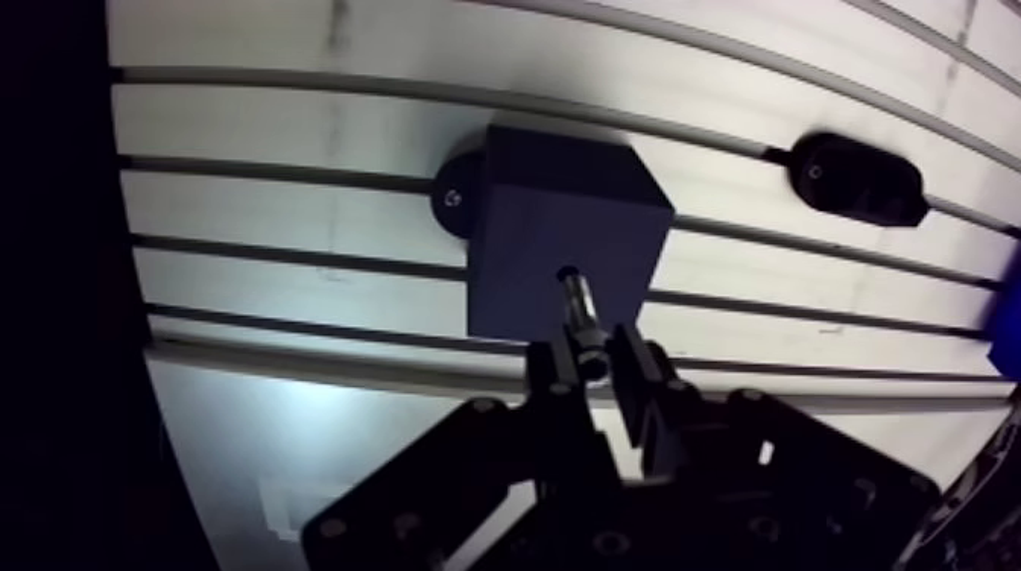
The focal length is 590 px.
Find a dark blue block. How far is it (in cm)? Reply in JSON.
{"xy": [576, 211], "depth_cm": 22.4}
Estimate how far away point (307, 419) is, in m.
0.367
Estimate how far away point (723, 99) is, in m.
0.268
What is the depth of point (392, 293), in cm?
32.7
